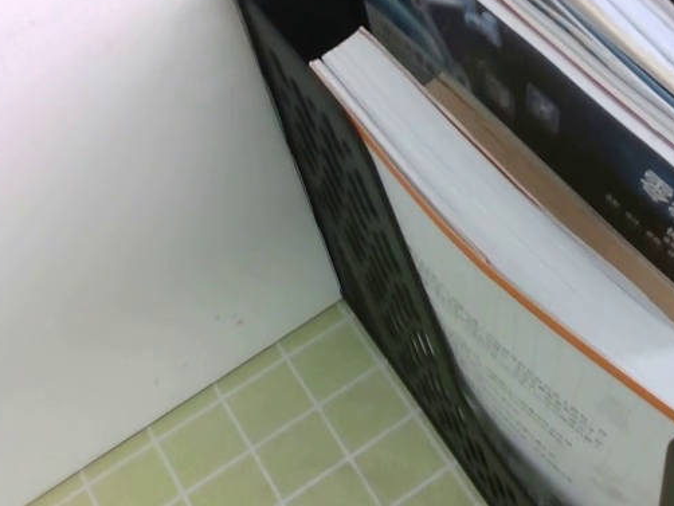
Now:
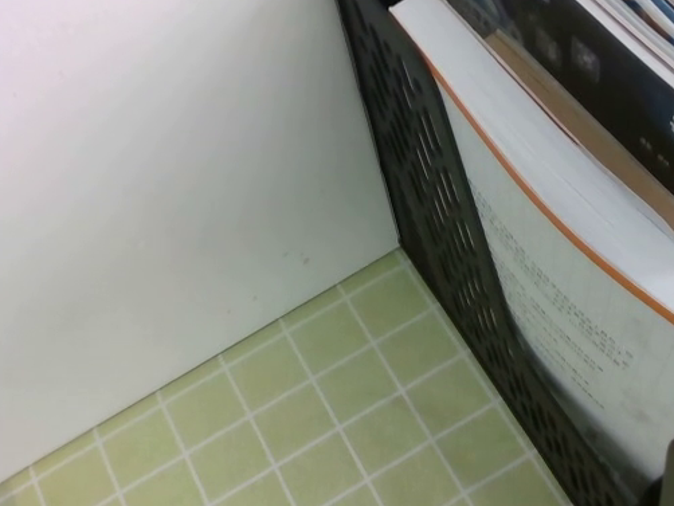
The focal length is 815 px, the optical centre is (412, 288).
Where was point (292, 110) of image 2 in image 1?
[216, 165]
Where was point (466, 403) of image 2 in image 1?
[419, 468]
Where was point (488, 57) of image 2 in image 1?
[432, 109]
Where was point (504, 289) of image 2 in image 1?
[458, 354]
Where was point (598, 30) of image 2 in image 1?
[554, 78]
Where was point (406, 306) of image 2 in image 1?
[351, 364]
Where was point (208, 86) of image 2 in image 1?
[119, 143]
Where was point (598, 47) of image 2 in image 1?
[557, 96]
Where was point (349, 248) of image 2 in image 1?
[287, 306]
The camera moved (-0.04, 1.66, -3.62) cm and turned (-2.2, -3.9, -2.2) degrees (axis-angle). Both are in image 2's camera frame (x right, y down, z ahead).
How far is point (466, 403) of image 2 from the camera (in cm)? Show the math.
Same point in image 1: (419, 468)
Lens distortion: small
Without the rotation = (419, 468) rotated by (2.2, 3.9, 2.2) degrees = (468, 437)
Disparity in y = 437 - 403 = 34 px
Pixels from centre = 437 - 288 = 149 px
Depth = (focal length × move down - pixels from centre × move ahead) / disparity = (815 × 1.66 - 149 × (-3.62)) / 34 = (1352.9 - (-539.38)) / 34 = 1892.28 / 34 = 55.7 cm
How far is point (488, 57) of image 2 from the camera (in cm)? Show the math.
Same point in image 1: (432, 109)
Lens distortion: small
Without the rotation = (432, 109) rotated by (2.2, 3.9, 2.2) degrees = (496, 77)
Disparity in y = 77 - 57 = 20 px
Pixels from centre = 77 - 288 = -211 px
Depth = (focal length × move down - pixels from centre × move ahead) / disparity = (815 × 1.66 - (-211) × (-3.62)) / 20 = (1352.9 - 763.82) / 20 = 589.08 / 20 = 29.5 cm
